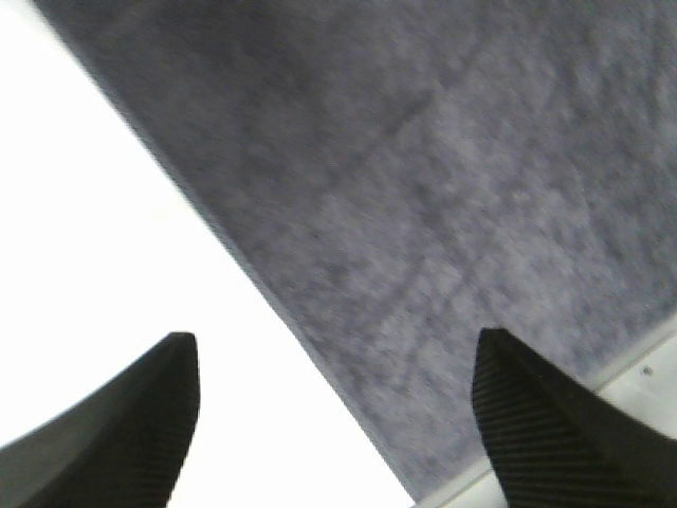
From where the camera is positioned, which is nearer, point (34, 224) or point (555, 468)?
point (555, 468)

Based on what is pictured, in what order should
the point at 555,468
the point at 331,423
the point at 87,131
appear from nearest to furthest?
the point at 555,468, the point at 87,131, the point at 331,423

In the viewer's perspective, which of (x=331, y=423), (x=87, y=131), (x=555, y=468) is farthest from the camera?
(x=331, y=423)

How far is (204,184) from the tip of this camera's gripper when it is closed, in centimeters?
15.3

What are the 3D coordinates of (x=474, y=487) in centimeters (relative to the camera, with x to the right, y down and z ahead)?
(14.0, 26.0, 53.5)

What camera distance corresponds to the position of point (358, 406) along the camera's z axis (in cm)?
28.5

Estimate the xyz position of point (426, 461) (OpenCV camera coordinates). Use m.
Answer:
(0.051, 0.131, 0.299)

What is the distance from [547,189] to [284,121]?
14.6 cm

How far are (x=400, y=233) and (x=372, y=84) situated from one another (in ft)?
0.251

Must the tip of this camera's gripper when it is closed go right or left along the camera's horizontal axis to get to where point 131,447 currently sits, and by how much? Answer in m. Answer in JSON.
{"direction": "left", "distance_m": 0.032}

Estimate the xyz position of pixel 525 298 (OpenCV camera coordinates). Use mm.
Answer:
(106, 38, 296)

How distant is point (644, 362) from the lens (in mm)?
558

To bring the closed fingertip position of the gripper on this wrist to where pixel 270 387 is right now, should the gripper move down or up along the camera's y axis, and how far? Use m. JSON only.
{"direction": "down", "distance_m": 0.051}

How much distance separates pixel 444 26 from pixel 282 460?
0.786ft

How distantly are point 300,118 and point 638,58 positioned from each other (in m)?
0.183

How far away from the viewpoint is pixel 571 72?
0.900ft

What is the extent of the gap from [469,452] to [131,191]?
0.766ft

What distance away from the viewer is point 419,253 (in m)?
0.277

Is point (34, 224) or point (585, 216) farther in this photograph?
point (585, 216)

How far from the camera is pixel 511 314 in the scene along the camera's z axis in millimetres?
296

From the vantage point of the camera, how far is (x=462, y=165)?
10.71 inches

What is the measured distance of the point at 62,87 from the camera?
0.230 metres

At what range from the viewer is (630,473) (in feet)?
0.216

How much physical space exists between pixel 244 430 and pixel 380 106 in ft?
0.594

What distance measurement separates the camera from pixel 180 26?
0.766ft

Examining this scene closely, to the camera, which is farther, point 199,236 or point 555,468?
point 199,236

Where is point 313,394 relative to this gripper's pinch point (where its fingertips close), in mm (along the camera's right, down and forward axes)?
(-12, 56, 159)
